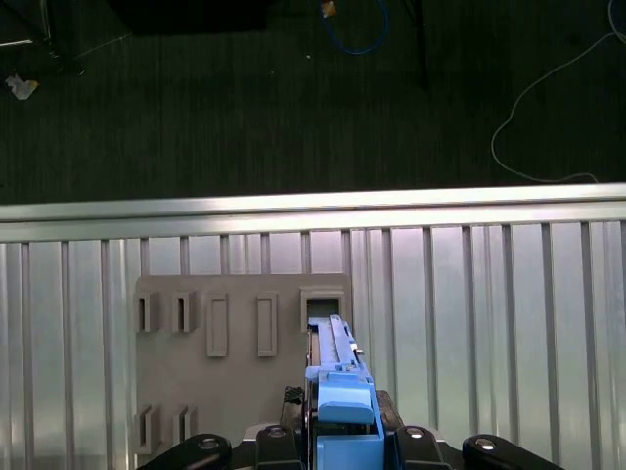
### I want to know how far the spot at pixel (456, 40) is from the camera. Use metres. A rough figure will do.
~1.2 m

### Can you tell how far the spot at pixel (348, 397) is from the camera, in metres? A rough figure will do.
~0.1 m

### Tell me whether the spot at pixel (502, 55) is closer to the camera than the spot at pixel (158, 345).
No

